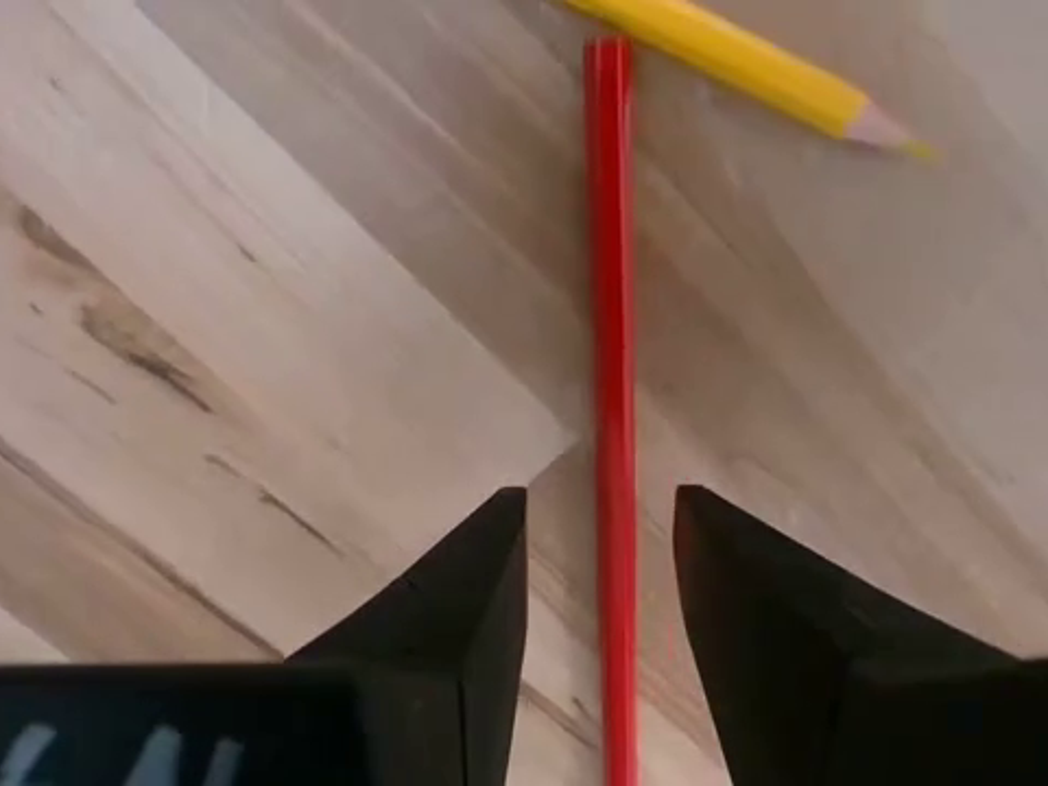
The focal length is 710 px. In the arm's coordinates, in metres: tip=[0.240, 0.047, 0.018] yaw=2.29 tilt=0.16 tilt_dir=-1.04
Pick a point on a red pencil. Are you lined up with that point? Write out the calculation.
Red pencil: pixel (610, 328)
Where the gripper would land: (621, 448)
Error right in the picture: about -0.002 m
Error up in the picture: about 0.023 m
Picture right, in the arm's axes = (cos(yaw), sin(yaw)) = (cos(2.29), sin(2.29)) = (-0.659, 0.752)
Picture up, in the arm's axes = (-sin(yaw), cos(yaw)) = (-0.752, -0.659)
Move = error right * picture right + error up * picture up = -0.002 * (-0.659, 0.752) + 0.023 * (-0.752, -0.659) = (-0.016, -0.017) m
Goal = tip + move = (0.240, 0.047) + (-0.016, -0.017) = (0.224, 0.030) m
Length of the move = sqrt((-0.016)^2 + (-0.017)^2) = 0.023 m
Lined up (within 0.02 m)? 0.023 >= 0.02, so no
